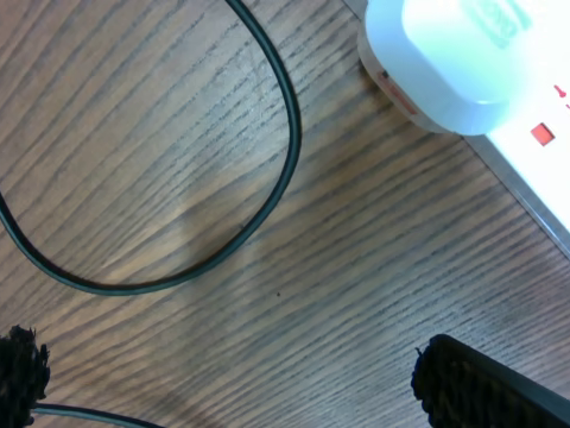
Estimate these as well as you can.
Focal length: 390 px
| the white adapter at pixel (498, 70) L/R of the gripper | Right |
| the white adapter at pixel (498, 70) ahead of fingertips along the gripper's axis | 29 millimetres |
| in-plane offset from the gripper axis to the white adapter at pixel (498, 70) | Right 64 millimetres / up 64 millimetres |
